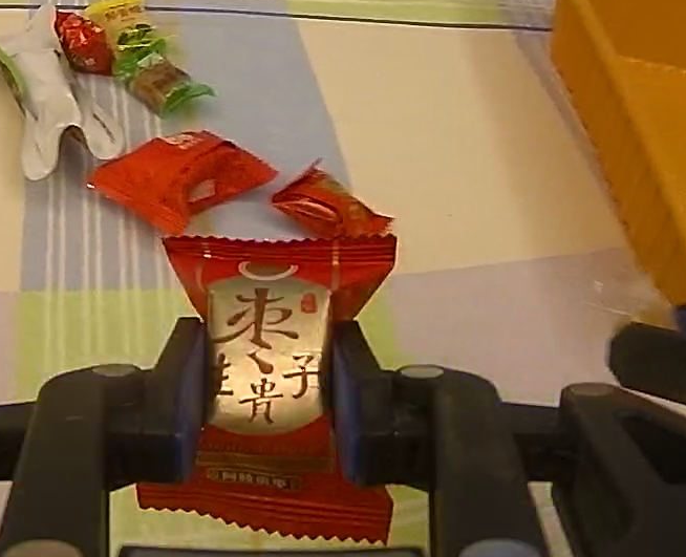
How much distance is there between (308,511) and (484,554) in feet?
0.28

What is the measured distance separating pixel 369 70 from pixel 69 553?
0.38m

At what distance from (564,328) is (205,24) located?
0.793ft

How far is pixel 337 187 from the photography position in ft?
1.11

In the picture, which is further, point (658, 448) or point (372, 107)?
point (372, 107)

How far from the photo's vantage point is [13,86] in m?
0.32

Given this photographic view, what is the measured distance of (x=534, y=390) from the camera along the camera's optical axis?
32.6cm

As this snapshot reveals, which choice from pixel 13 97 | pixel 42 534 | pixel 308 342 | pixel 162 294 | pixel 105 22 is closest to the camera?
pixel 42 534

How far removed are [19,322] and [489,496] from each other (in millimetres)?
238

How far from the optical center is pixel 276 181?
0.35m

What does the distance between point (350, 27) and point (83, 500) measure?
15.70 inches

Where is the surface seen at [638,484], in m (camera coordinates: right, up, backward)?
(0.031, -0.022, -0.077)

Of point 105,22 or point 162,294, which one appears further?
point 105,22

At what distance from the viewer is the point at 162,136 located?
34.7cm

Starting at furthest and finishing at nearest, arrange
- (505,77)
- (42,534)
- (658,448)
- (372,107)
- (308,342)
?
1. (505,77)
2. (372,107)
3. (308,342)
4. (658,448)
5. (42,534)

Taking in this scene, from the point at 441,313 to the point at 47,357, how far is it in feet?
0.53

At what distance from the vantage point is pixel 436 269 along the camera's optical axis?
34.9 centimetres

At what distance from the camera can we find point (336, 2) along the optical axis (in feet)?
1.45

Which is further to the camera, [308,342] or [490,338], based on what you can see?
[490,338]

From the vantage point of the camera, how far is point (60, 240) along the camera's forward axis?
30.0 cm

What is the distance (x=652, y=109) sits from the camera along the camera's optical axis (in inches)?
18.77

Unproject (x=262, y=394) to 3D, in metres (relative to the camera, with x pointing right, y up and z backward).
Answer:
(-0.014, -0.021, -0.138)

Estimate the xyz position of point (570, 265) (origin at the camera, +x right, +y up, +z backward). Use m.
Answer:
(0.111, 0.004, -0.375)
